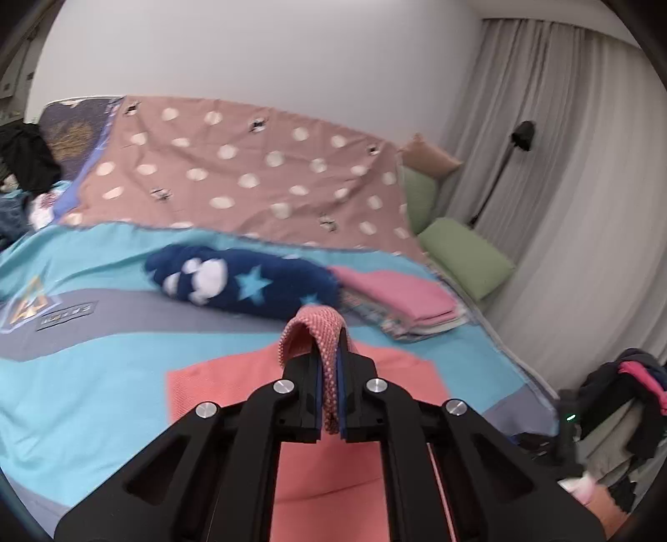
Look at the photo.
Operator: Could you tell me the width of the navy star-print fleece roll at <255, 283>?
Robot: 10.6 cm
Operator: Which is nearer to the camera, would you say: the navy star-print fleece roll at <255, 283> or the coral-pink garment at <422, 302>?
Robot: the navy star-print fleece roll
